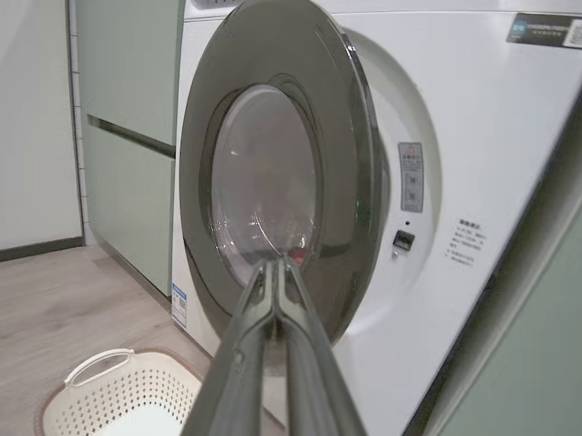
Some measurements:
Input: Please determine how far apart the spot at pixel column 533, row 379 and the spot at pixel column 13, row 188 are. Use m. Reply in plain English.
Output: Roughly 1.329 m.
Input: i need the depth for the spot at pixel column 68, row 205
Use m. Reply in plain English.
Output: That's 1.036 m.
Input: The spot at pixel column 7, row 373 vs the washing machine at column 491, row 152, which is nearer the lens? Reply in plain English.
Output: It's the washing machine at column 491, row 152.
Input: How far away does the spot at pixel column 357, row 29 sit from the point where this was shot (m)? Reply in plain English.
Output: Maybe 0.358 m.
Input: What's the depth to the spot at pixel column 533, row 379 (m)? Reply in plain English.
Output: Close to 0.320 m.
